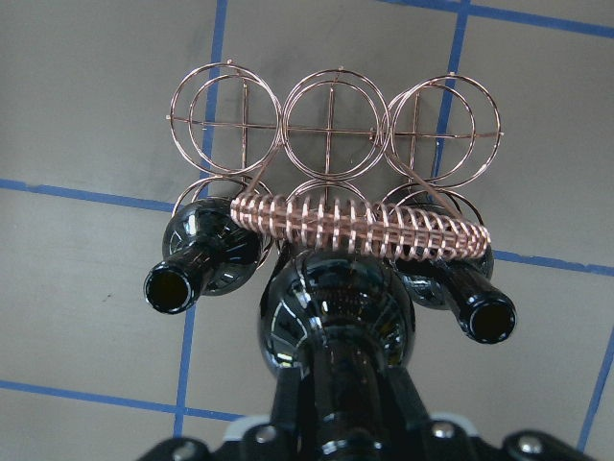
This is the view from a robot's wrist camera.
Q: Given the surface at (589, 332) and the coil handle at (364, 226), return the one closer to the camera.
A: the coil handle at (364, 226)
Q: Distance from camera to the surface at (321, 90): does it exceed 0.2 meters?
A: yes
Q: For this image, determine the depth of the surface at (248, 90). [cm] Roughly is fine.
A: 45 centimeters
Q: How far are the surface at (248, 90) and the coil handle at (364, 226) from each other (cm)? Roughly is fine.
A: 34 centimeters
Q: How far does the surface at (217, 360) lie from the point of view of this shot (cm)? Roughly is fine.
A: 51 centimeters
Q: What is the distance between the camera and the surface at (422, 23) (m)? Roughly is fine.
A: 0.44 meters
